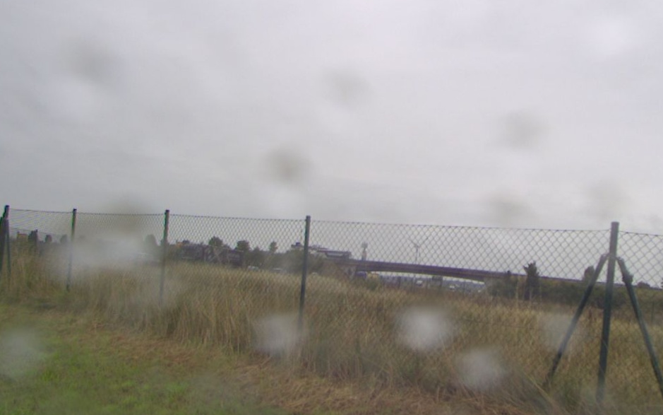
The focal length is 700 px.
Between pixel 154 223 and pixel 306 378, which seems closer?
pixel 306 378

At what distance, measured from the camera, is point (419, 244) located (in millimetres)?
6911

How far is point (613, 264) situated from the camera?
543 cm

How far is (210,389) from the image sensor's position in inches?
290

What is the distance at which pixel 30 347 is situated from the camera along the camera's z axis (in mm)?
9604

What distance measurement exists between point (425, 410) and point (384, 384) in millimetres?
693

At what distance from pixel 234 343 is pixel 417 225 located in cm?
307

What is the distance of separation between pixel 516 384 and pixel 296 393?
2229 mm

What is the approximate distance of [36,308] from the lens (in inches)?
494

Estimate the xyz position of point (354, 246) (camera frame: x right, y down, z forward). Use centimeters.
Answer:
(25, 41, 750)

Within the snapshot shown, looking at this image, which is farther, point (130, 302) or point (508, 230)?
point (130, 302)

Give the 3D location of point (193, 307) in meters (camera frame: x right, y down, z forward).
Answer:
(-1.84, 1.30, 9.49)

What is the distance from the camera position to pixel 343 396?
669 centimetres

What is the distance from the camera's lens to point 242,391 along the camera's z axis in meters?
7.21

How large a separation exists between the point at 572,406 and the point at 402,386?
179 cm

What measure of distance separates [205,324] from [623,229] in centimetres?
565

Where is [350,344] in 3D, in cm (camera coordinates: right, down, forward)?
(21, 142, 742)

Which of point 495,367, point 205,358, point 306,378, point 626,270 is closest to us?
point 626,270

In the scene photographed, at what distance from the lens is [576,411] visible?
5.46 metres

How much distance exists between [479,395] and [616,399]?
1.25 meters

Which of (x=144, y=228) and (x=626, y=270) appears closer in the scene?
(x=626, y=270)

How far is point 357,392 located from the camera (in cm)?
681

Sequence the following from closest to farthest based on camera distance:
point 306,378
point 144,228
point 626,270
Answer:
point 626,270 → point 306,378 → point 144,228
